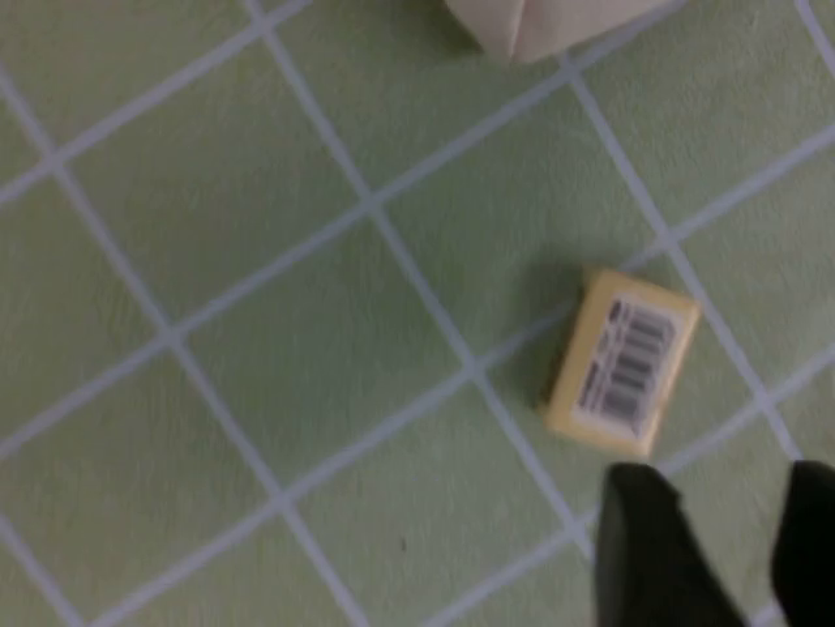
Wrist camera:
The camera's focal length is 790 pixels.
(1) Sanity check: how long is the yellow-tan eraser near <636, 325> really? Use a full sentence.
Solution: At its longest, the yellow-tan eraser near <636, 325> measures roughly 1.4 in.
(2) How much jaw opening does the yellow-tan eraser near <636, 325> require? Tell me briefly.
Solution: The yellow-tan eraser near <636, 325> has a width of 0.9 in.
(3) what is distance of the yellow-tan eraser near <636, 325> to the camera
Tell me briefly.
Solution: The depth at the yellow-tan eraser near <636, 325> is 6.3 in.
